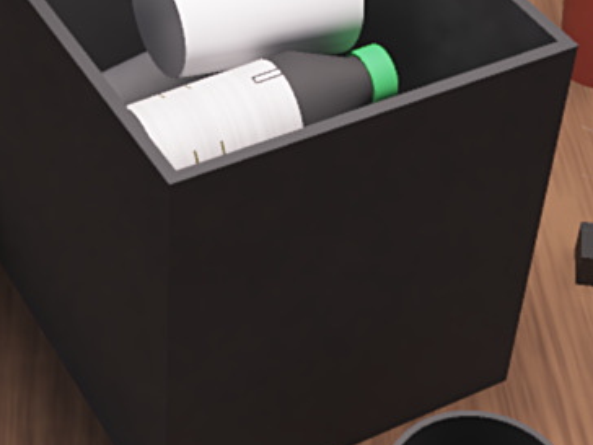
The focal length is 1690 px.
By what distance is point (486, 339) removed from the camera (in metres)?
0.853

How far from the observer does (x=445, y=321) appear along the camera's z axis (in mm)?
823

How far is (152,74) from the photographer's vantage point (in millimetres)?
936

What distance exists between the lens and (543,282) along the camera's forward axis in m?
0.944

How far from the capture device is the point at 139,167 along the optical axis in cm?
68.2

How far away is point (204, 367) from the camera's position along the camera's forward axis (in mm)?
745

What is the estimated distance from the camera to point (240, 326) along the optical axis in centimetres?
74.0
